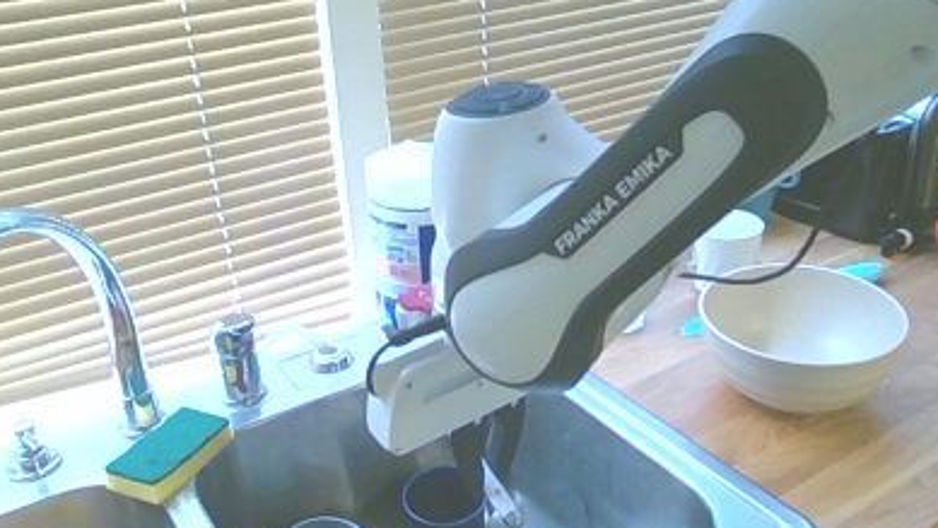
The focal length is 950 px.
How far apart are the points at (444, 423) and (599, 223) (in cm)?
28.3
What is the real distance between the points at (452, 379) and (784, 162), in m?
0.331
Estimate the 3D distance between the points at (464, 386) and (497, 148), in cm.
19.7
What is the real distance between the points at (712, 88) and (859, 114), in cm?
6.5
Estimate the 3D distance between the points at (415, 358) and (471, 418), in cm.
9.4
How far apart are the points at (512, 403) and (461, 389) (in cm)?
7.1
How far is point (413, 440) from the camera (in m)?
0.685
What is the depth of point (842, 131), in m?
0.424
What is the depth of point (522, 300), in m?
0.503
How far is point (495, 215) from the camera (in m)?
0.610
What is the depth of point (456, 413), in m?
0.700
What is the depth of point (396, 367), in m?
0.656
